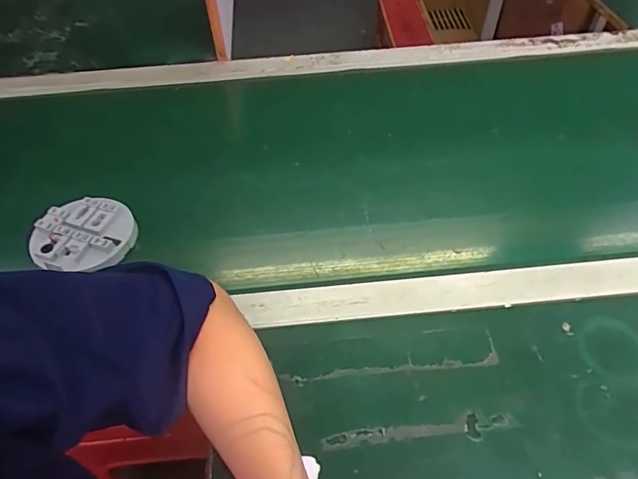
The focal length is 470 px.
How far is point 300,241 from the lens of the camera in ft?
2.368

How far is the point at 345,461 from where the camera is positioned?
0.352m

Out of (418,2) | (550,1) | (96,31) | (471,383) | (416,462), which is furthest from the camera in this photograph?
(418,2)

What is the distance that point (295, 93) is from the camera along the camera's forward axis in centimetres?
73.7

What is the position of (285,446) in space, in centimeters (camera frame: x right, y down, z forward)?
(-2.2, 13.8, 31.5)

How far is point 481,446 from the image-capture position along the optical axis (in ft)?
1.176

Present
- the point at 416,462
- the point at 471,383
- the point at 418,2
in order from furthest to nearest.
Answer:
1. the point at 418,2
2. the point at 471,383
3. the point at 416,462

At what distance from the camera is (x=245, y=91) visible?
0.719 m

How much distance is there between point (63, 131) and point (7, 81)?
0.099 metres

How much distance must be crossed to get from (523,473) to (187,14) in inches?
30.14

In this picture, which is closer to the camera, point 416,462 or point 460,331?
point 416,462

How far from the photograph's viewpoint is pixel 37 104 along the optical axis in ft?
2.329

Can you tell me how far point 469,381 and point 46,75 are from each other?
72.2 centimetres

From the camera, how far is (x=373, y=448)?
35.7 cm

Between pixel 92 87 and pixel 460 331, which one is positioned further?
pixel 92 87

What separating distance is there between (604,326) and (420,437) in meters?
0.198

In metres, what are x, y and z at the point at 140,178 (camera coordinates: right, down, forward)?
(-0.278, -0.096, 0.740)

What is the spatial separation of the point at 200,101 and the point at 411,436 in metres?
0.567

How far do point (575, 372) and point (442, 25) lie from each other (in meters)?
1.737

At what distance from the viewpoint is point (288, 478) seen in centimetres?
30.1

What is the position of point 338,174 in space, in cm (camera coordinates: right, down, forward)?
(2.7, -9.0, 65.3)

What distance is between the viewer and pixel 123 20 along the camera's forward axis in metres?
0.828

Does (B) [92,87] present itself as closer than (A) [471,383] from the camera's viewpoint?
No
